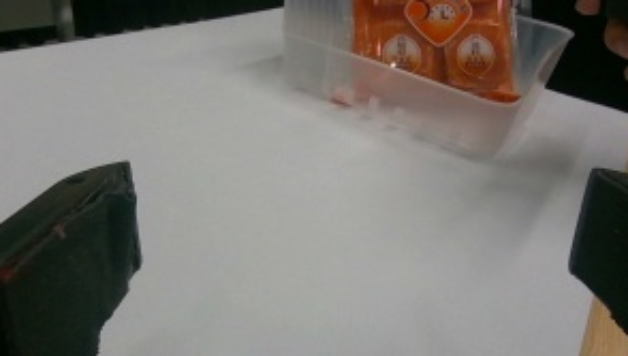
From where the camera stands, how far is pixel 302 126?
37.7 centimetres

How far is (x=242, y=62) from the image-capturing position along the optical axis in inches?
19.28

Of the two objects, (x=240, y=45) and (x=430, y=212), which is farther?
(x=240, y=45)

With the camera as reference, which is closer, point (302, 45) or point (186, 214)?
point (186, 214)

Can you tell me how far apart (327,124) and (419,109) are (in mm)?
76

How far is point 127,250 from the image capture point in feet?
0.28

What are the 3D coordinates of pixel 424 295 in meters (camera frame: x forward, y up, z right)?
(0.235, -0.059, 0.055)

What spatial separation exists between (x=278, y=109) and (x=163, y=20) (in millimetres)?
2464

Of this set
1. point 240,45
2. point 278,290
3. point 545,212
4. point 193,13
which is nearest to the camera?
point 278,290

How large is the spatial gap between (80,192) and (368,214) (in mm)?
223

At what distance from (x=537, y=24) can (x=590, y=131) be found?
0.12m

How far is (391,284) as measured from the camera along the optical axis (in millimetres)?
238

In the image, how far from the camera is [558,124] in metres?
0.46

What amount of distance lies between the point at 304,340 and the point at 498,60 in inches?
10.84

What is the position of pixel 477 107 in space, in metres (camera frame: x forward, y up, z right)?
(0.341, 0.052, 0.120)

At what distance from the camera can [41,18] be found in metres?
1.66

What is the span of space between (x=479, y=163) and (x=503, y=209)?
63mm

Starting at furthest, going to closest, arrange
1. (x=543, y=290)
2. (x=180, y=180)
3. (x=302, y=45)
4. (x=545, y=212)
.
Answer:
1. (x=302, y=45)
2. (x=545, y=212)
3. (x=180, y=180)
4. (x=543, y=290)

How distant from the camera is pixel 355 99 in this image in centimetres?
40.5

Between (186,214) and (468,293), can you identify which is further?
(186,214)

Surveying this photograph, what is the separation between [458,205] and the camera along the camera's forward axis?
310 millimetres

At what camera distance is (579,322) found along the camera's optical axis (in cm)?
23.3

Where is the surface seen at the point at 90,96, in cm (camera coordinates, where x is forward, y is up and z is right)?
(37.2, 6.6, -18.0)
